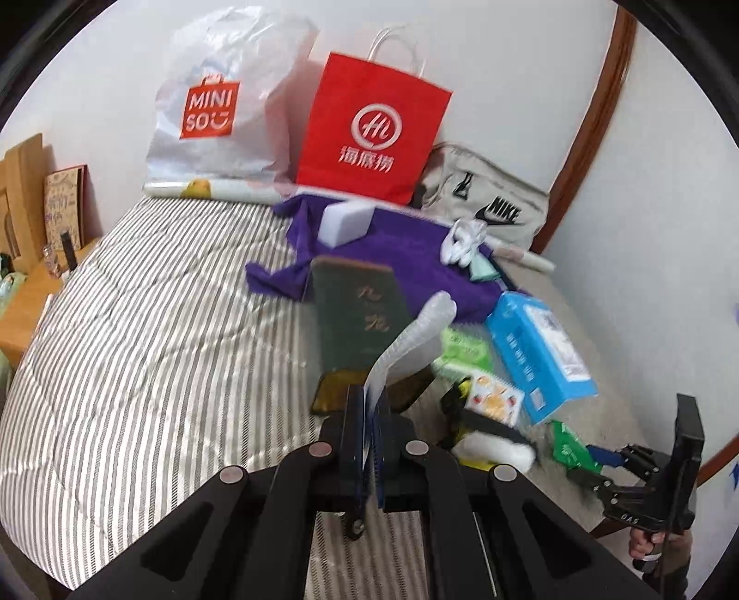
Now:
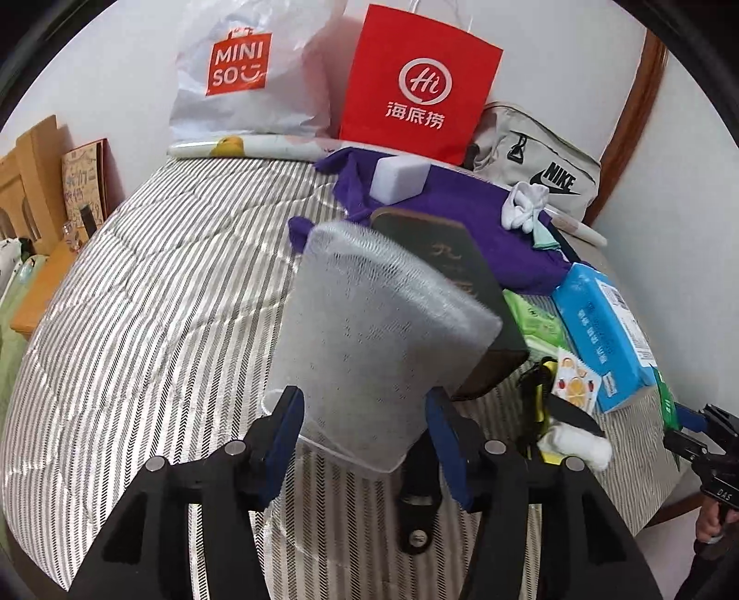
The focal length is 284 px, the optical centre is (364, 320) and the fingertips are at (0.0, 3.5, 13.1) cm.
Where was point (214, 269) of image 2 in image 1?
[184, 305]
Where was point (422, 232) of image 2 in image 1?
[351, 277]
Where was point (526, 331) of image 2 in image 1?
[447, 355]
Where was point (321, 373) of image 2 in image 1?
[269, 392]
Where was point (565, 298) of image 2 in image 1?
[496, 324]
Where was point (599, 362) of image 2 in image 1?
[527, 380]
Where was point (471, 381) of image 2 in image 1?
[389, 400]
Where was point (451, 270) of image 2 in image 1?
[369, 309]
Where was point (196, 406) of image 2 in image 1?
[170, 416]
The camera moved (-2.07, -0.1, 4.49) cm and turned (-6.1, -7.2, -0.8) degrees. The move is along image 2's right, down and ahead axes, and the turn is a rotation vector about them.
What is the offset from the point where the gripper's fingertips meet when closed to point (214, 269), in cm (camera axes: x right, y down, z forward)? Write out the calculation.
Match in image 1: (184, 305)
Lens distortion: too large to triangulate
Estimated depth: about 20.0 cm
Right of the camera: about -11.9 cm
Down from the camera: about -4.0 cm
Offset = (right, down, depth) - fingertips = (-11.9, -4.0, 20.0) - (0.0, 3.5, 13.1) = (-11.9, -7.5, 6.9) cm
Would closing now pinch that exact spot? no
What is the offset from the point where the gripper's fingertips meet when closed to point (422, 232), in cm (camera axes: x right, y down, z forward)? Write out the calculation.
Match in image 1: (351, 277)
Lens distortion: too large to triangulate
Estimated depth: about 17.8 cm
Right of the camera: about 3.8 cm
Down from the camera: about -5.8 cm
Offset = (right, down, depth) - fingertips = (3.8, -5.8, 17.8) - (0.0, 3.5, 13.1) = (3.8, -9.3, 4.7) cm
Would closing now pinch that exact spot? no
